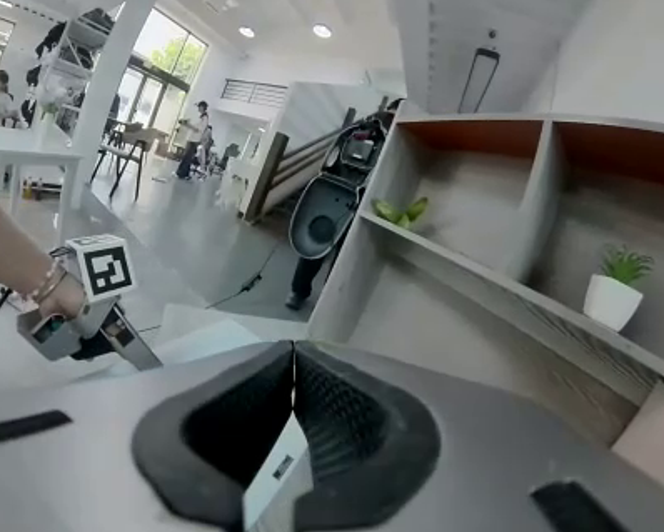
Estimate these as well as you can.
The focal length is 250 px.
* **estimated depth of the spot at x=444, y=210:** 51 cm
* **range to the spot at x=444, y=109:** 297 cm
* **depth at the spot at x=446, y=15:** 140 cm
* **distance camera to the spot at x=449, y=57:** 193 cm
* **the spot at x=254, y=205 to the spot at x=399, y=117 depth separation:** 265 cm
